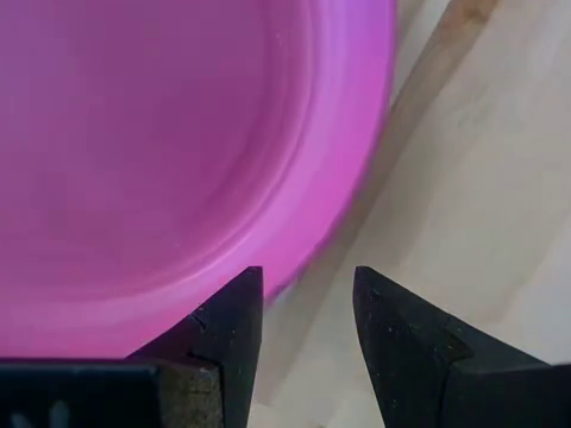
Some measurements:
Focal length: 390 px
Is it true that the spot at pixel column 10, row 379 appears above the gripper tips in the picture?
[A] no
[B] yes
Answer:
A
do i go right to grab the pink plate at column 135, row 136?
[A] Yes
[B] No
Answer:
B
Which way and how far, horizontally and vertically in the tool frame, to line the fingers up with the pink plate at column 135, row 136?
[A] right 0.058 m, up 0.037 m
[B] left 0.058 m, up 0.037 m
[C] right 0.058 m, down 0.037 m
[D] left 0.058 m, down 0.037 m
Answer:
B
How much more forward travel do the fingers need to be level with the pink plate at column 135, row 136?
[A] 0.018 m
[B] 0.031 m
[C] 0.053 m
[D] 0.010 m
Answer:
B
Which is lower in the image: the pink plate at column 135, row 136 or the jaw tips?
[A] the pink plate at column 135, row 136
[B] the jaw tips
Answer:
B
